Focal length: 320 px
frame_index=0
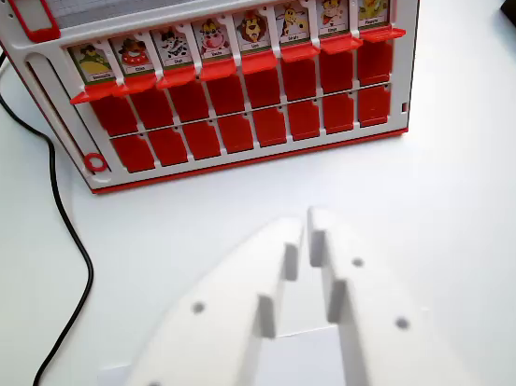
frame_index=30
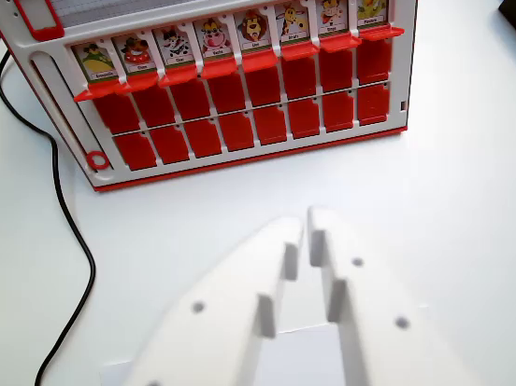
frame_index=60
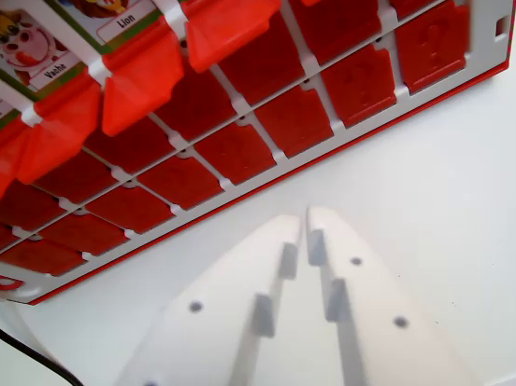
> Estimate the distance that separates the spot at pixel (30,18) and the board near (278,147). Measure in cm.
About 10.0 cm.
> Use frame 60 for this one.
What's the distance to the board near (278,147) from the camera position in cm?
Around 15.2 cm.
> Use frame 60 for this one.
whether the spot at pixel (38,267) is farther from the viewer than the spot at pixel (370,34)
yes
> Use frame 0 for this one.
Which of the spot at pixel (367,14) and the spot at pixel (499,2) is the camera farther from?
Farther: the spot at pixel (499,2)
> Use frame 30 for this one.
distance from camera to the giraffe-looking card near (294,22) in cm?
It's 24.4 cm away.
